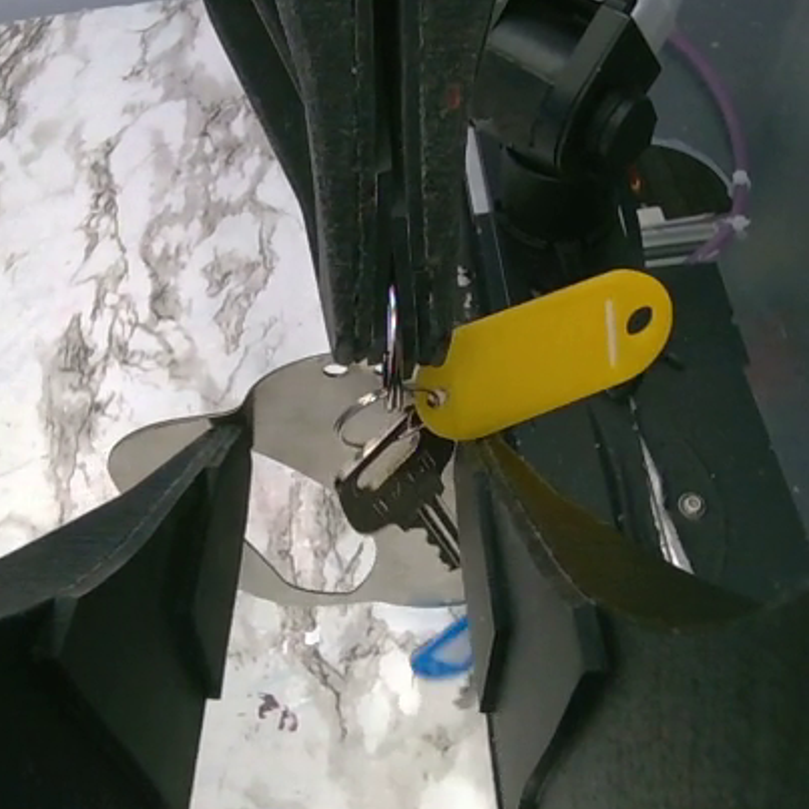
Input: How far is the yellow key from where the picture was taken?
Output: About 13.4 centimeters.
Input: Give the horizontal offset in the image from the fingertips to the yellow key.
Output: It comes to 3.0 centimeters to the right.
